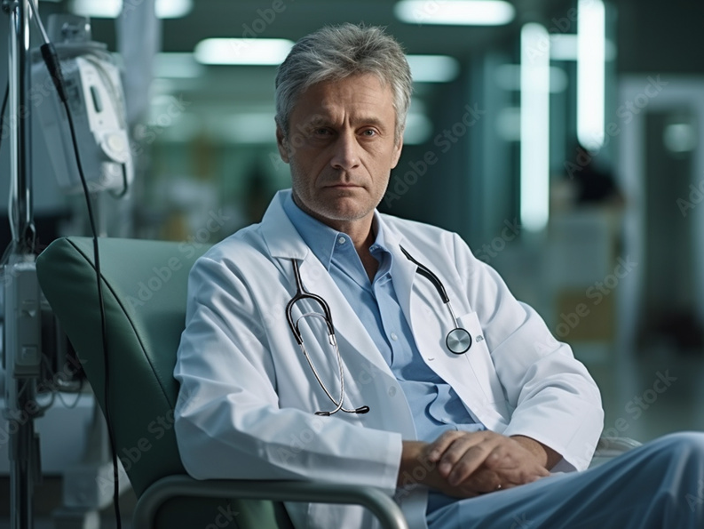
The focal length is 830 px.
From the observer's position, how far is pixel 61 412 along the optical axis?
2.77 m

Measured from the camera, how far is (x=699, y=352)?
25.4 feet

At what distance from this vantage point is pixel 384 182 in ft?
5.38

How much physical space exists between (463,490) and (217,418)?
404 mm

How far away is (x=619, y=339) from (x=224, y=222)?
566 cm

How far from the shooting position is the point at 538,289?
8.29 metres

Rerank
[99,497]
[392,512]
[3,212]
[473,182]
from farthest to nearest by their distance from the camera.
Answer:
[473,182] > [3,212] > [99,497] > [392,512]

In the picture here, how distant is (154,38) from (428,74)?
965 centimetres

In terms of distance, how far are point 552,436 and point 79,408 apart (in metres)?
1.83

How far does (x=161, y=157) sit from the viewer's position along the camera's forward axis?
14703mm

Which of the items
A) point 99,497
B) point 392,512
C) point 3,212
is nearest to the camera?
point 392,512

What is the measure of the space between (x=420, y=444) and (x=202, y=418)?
34cm

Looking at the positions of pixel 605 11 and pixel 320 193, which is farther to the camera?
pixel 605 11

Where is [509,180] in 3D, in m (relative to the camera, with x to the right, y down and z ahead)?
(1.96, -1.04, 10.29)

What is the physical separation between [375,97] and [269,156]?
1417cm

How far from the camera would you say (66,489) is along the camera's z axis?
247cm

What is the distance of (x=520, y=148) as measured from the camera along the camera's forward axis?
32.7ft

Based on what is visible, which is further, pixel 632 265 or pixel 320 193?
pixel 632 265

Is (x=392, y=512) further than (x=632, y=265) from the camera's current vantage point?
No

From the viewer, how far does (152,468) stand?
1342mm

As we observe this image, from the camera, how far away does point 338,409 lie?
141 cm

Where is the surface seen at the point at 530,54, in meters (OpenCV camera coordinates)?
(1.99, -2.33, 9.19)

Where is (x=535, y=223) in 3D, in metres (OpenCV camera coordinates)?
(2.09, -0.46, 9.38)
